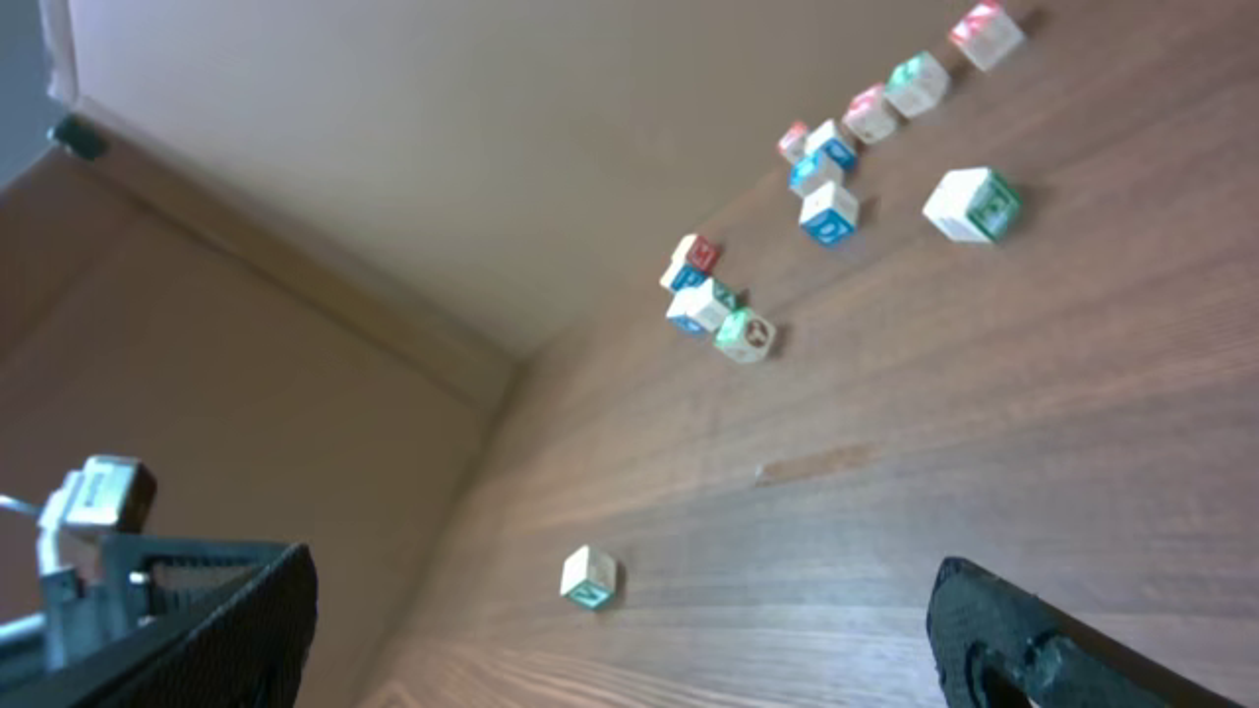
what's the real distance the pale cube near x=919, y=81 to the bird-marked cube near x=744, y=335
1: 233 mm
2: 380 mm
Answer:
1
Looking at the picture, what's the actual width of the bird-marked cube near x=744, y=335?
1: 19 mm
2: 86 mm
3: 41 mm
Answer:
3
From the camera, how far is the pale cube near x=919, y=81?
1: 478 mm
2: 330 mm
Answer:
1
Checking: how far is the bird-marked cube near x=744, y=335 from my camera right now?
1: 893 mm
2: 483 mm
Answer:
2
